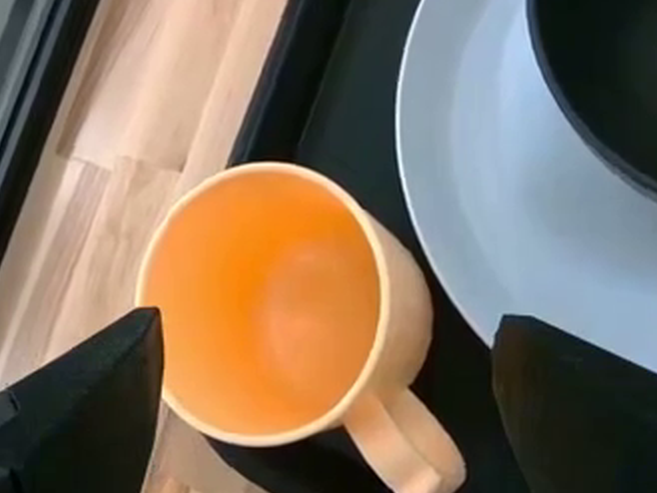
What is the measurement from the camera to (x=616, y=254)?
242 millimetres

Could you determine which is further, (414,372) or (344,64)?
(344,64)

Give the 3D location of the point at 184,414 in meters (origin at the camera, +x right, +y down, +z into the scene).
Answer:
(-0.044, 0.051, 0.196)

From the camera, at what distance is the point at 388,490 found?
0.26 meters

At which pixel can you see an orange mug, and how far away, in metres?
(274, 308), 0.273 metres

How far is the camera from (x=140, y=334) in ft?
0.30

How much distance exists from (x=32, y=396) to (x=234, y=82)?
27.2 cm

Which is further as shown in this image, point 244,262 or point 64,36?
point 64,36

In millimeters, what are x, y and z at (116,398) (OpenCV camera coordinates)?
(-27, 19, 80)

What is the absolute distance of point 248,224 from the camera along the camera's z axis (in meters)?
0.24

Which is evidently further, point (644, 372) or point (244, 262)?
point (244, 262)

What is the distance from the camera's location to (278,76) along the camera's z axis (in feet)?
0.96

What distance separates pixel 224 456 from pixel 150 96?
0.618 ft

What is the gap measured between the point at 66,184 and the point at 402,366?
0.732 feet

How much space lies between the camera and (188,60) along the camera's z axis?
0.33m

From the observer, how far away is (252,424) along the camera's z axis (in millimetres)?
209

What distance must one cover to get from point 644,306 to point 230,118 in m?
0.20

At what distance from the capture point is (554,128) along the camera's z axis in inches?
10.14
